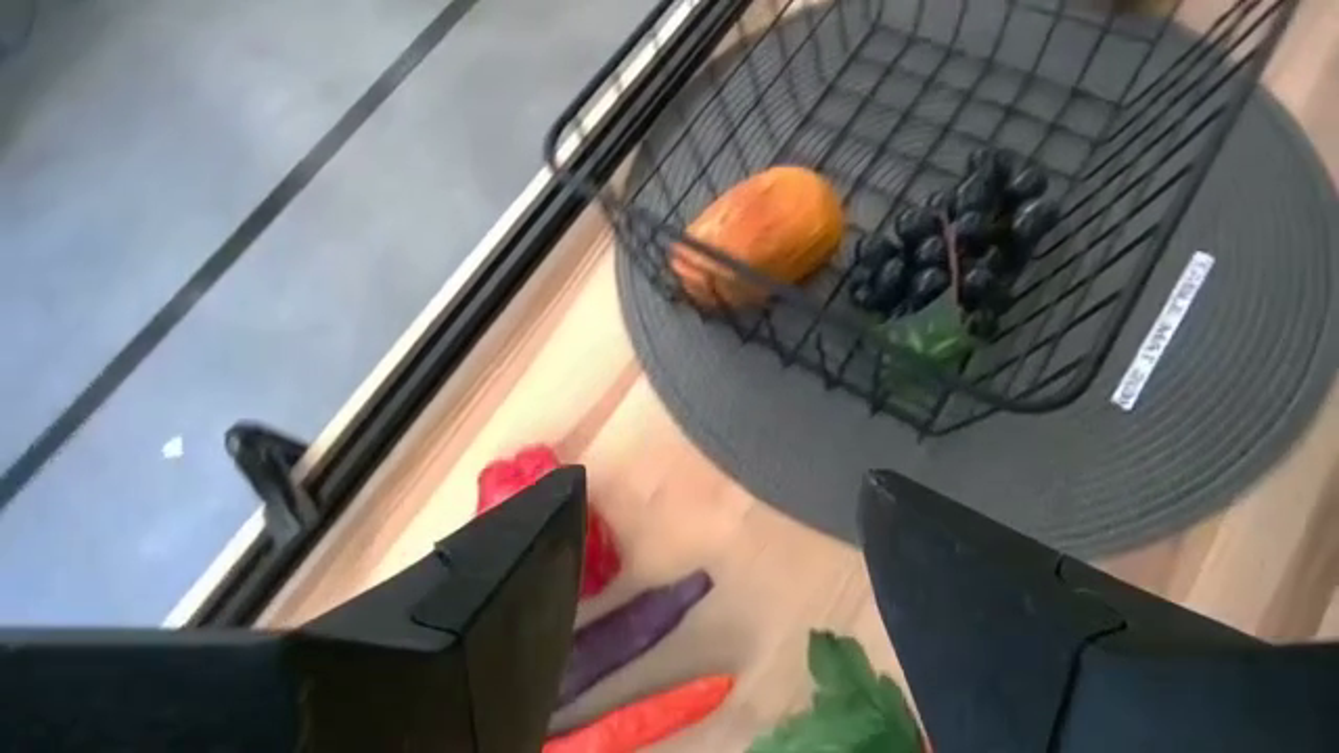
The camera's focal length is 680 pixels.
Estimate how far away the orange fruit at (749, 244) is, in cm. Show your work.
Actual span ≈ 8.9 cm
Opposite edges: (681, 284), (838, 193)
Span in the image = √((838 − 681)² + (284 − 193)²) = 181 px
Distance from the camera = focal length × actual span / span in the image = 680 × 8.9 / 181 = 33.4 cm
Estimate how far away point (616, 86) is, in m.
0.44
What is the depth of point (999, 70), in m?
0.40
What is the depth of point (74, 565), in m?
1.41
